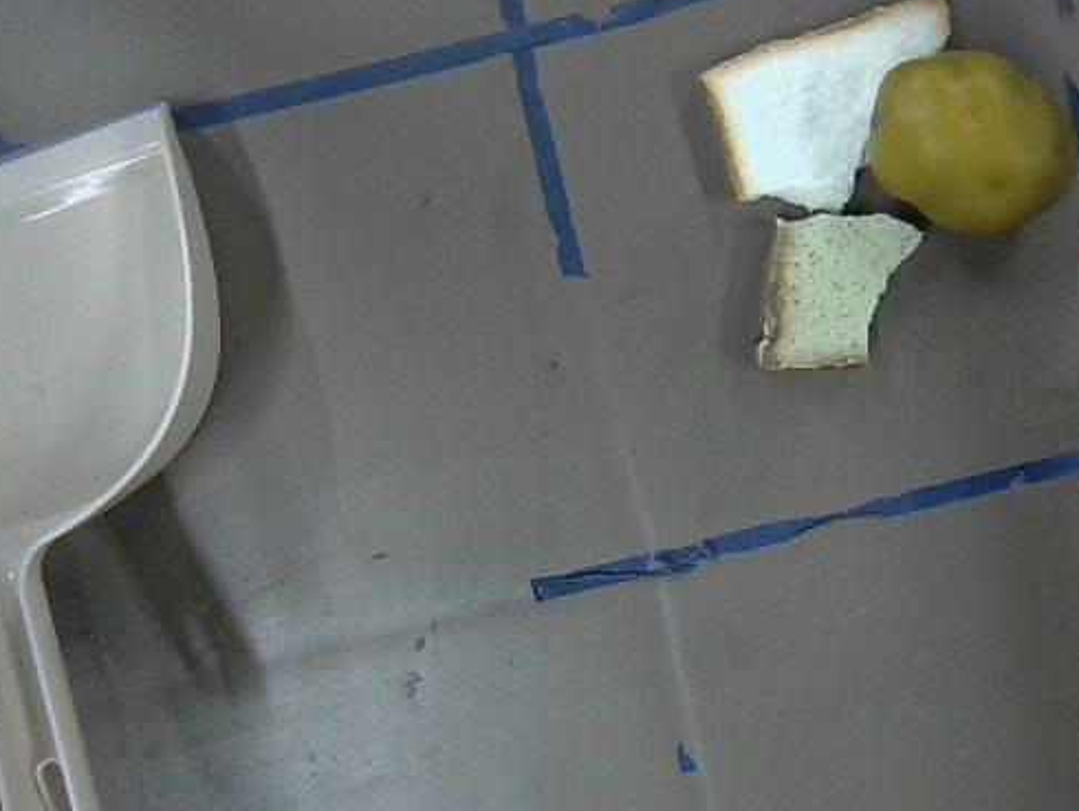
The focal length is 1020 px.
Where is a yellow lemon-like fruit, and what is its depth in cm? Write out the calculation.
Pixel: (967, 142)
Edge pixels: (881, 85), (1060, 198)
Size in pixels = √((1060 − 881)² + (198 − 85)²) = 212 px
Physical size ≈ 8.6 cm
Distance from the camera = focal length × physical size / size in pixels = 1020 × 8.6 / 212 = 41.4 cm
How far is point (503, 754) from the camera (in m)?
0.481
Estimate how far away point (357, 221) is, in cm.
45.2
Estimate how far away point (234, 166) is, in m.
0.448
